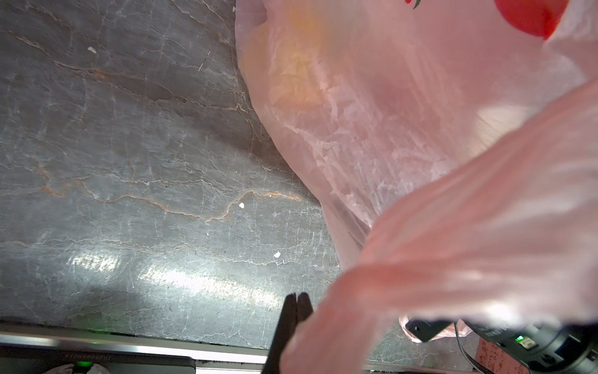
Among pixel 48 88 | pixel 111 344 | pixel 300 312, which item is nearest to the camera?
pixel 300 312

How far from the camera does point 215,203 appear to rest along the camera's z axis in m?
0.241

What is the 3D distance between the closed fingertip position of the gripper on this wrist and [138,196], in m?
0.196

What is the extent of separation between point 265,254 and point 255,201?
0.067m

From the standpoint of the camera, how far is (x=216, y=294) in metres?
0.246

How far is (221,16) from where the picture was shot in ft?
0.769

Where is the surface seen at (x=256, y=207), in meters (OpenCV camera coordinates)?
(-0.050, 0.026, 0.264)

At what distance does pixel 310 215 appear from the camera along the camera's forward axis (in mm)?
303

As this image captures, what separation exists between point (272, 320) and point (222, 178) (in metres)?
0.189

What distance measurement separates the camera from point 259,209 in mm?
266

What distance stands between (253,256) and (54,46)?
0.258m

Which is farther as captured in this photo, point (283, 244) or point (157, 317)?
point (283, 244)

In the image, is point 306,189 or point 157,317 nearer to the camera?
point 157,317

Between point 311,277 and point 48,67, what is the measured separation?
0.342 metres

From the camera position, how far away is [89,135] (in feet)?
0.616

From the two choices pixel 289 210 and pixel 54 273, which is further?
pixel 289 210

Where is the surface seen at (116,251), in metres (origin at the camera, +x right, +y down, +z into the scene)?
(-0.172, 0.059, 0.201)

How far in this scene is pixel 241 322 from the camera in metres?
0.262

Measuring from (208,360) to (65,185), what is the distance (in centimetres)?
21.3

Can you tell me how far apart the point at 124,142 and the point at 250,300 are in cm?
21.4

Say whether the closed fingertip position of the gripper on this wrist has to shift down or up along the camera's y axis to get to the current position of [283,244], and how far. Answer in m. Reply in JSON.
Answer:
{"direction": "down", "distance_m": 0.024}

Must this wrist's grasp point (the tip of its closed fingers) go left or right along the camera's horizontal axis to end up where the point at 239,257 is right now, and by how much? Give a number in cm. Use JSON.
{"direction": "left", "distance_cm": 6.9}

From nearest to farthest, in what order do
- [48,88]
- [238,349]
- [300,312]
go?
[300,312]
[48,88]
[238,349]

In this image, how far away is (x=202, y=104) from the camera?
230mm

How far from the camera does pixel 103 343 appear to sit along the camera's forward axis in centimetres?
19.3

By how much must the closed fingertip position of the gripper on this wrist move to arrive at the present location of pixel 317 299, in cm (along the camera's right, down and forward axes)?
(3.2, 11.0, 22.3)

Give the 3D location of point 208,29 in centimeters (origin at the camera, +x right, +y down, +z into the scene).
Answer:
(-9.6, -15.9, 22.9)
